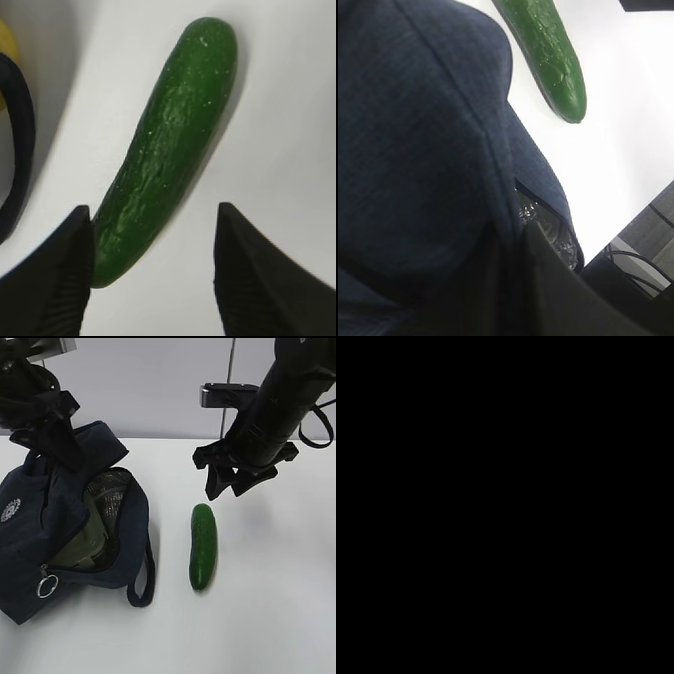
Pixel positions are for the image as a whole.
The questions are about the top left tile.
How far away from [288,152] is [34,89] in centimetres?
17.3

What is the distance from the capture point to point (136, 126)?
248mm

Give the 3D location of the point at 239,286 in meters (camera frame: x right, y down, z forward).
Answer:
(0.017, 0.028, 0.092)

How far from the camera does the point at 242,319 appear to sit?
9.0 cm

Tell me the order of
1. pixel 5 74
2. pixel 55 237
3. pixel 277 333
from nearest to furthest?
1. pixel 277 333
2. pixel 55 237
3. pixel 5 74

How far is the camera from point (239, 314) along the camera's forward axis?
0.092 m

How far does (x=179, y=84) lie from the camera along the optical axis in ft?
0.666

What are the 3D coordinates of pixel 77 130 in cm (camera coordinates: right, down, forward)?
(-6.2, -2.6, 25.7)

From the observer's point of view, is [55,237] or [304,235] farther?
[304,235]

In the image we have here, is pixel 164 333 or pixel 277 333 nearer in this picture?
pixel 277 333

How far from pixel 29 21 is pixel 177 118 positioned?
0.426ft

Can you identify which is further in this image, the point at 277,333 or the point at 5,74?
the point at 5,74

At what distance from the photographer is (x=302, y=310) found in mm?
68

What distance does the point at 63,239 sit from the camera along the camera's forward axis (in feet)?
0.306

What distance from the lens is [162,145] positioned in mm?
209

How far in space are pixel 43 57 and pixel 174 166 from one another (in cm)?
12.2

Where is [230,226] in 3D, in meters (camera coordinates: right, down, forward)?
(0.017, 0.015, 0.102)

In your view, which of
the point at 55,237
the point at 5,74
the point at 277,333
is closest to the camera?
the point at 277,333

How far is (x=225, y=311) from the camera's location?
106 mm

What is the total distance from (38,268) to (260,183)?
182 millimetres

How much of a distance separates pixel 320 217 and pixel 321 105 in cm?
6.9

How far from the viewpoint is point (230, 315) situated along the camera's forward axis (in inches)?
3.98

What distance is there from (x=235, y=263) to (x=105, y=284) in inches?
6.42
